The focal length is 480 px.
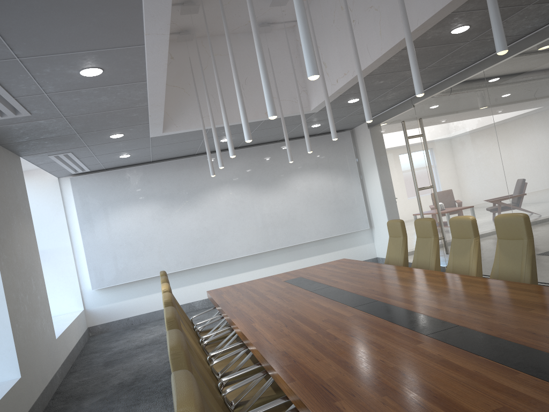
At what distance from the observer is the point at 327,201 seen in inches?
456

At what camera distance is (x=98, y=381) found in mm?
6810

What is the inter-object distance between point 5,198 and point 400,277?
5.10 m

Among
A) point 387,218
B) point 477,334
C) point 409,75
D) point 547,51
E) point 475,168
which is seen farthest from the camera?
point 387,218

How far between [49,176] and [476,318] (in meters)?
9.43

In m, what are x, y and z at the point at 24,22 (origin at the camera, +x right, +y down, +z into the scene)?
(-1.70, -1.25, 3.24)

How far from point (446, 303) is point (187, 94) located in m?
5.60

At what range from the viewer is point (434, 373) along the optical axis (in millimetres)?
2537

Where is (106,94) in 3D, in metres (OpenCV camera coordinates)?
(-1.83, -1.21, 5.18)

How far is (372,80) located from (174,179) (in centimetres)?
535

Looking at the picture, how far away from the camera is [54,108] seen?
5279 mm

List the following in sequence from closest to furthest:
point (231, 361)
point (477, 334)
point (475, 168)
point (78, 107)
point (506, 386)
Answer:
point (506, 386), point (477, 334), point (231, 361), point (78, 107), point (475, 168)

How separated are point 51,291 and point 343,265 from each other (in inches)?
260

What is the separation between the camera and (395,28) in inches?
212

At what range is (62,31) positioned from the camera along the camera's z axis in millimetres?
3485

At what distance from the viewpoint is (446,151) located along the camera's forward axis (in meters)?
8.44

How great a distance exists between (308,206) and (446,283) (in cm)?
698

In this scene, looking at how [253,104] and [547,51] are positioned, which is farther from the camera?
[253,104]

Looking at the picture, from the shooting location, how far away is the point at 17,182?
700 cm

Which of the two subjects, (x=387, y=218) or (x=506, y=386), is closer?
(x=506, y=386)

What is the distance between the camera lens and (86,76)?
4.50m

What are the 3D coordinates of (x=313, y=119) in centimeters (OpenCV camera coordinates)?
(77, -171, 947)

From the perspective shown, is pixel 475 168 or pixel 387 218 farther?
pixel 387 218
